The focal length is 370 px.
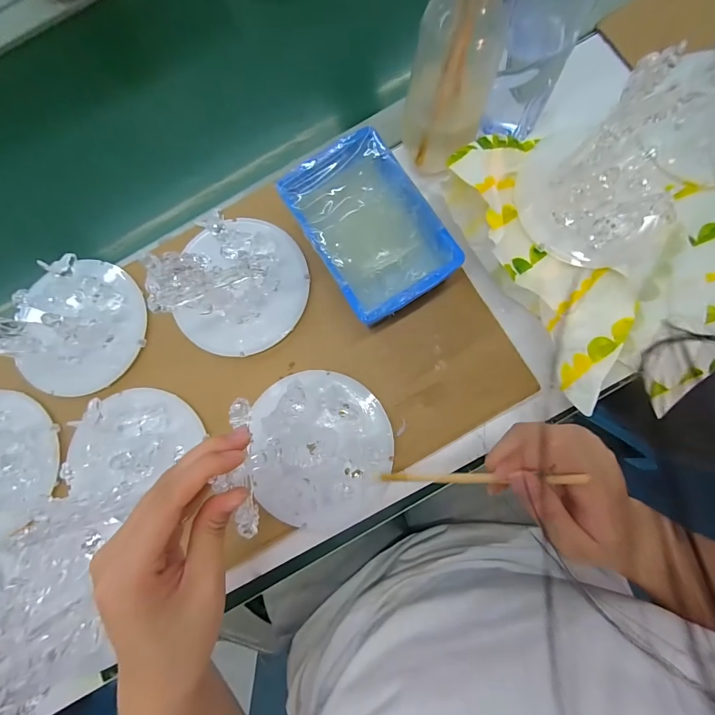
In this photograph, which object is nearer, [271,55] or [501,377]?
[501,377]

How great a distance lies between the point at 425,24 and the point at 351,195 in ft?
0.381

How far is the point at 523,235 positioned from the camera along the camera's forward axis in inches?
12.94

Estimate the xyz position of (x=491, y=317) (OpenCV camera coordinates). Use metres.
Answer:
(0.120, -0.036, 0.328)

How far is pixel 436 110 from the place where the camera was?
0.292 m

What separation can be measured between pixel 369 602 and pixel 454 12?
1.600 ft

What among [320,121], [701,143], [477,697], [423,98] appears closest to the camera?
[477,697]

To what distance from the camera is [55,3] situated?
0.416m

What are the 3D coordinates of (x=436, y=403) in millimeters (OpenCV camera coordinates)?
(70, 41, 327)

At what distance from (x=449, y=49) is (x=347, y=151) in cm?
9.7

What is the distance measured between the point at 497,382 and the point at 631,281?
0.474ft

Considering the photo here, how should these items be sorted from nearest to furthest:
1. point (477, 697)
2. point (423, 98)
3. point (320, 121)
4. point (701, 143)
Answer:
point (477, 697)
point (423, 98)
point (701, 143)
point (320, 121)

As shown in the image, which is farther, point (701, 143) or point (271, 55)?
point (271, 55)

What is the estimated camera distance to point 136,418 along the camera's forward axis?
0.324 meters

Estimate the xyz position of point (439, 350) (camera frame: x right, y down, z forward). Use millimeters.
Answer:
(74, -6, 329)

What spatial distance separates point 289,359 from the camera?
0.342 m

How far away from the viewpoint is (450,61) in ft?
0.853

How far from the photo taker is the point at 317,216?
0.298m

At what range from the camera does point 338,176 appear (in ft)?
0.988

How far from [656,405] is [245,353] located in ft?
1.205

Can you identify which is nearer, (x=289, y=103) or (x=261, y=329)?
(x=261, y=329)

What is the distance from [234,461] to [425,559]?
27.4cm

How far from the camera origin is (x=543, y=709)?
20.2 cm
